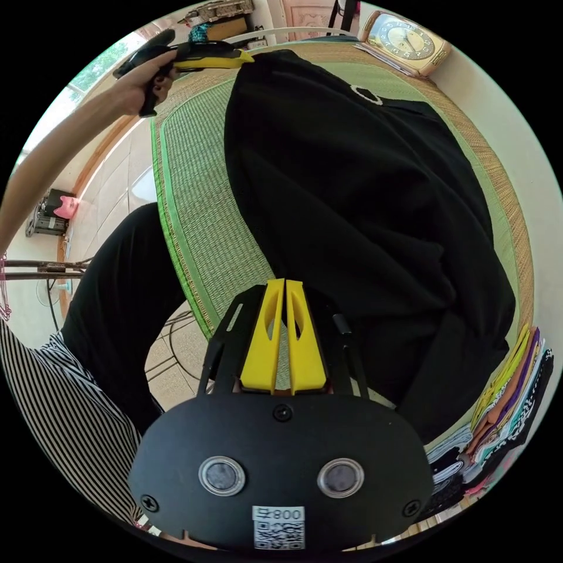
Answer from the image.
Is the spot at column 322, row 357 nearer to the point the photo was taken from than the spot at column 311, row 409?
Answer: No
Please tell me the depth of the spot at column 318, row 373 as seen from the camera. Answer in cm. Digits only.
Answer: 6.3
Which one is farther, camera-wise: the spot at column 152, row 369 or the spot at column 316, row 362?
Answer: spot at column 152, row 369
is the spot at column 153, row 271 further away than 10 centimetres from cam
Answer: Yes
